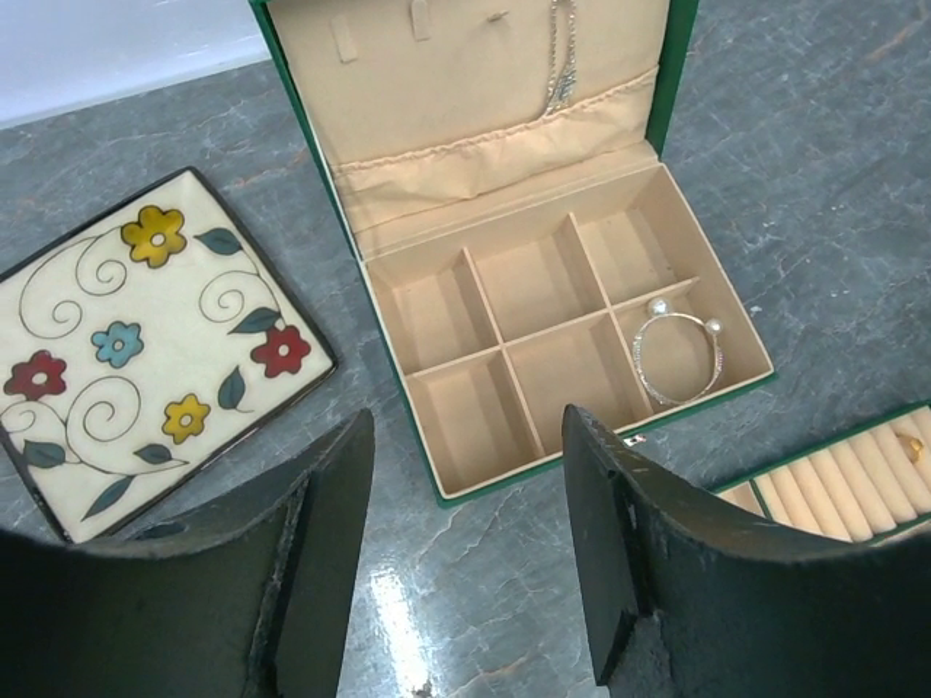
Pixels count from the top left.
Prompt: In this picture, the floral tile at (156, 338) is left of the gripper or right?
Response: Left, as far as I can tell.

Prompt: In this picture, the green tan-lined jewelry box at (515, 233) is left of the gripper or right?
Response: Right, as far as I can tell.

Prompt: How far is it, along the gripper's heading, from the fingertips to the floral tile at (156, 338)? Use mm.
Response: Something like 190 millimeters.

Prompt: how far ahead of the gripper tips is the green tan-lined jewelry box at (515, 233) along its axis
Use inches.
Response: Estimated 10.0 inches.

